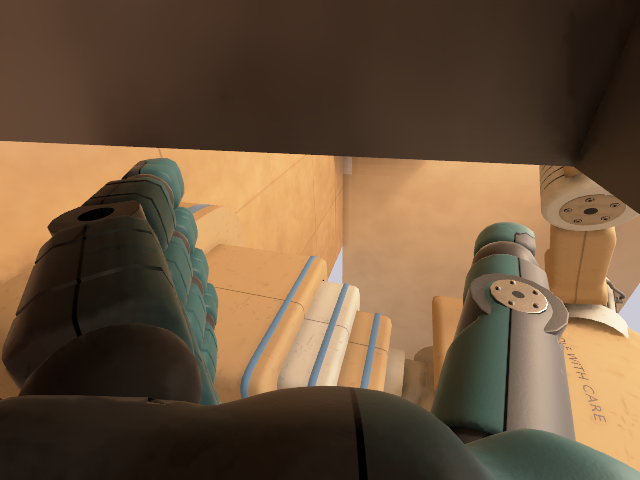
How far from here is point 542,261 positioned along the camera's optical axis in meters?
2.711

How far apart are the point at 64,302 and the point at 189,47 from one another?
7.6 cm

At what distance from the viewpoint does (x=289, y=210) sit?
5.386 feet

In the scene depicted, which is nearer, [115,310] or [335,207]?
[115,310]

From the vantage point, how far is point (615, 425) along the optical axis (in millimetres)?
364

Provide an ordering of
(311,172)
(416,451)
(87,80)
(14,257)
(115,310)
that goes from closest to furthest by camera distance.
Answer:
(416,451), (115,310), (87,80), (14,257), (311,172)

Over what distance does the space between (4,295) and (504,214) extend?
3.056m

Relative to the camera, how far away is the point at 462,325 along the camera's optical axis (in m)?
0.116

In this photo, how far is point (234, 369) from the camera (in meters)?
0.413

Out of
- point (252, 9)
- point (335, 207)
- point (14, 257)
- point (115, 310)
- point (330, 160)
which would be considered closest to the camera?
point (115, 310)

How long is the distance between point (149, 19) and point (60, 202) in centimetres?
64.0

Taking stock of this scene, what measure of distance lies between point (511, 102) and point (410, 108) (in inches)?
0.92

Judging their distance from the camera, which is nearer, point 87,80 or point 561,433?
point 561,433

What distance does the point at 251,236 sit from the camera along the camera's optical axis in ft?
4.136

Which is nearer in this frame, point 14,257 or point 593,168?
point 593,168

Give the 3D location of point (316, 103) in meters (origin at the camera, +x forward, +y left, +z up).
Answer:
(0.083, 0.001, 0.039)

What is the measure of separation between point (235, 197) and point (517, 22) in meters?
1.112

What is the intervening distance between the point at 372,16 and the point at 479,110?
35mm

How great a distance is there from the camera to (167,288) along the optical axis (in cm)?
6.1

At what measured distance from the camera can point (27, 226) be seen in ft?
1.650

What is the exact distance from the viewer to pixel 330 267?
9.288ft

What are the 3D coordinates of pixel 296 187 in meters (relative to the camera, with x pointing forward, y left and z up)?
(1.702, 0.139, 0.310)

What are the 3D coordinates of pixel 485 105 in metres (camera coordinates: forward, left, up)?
(0.072, -0.041, 0.033)
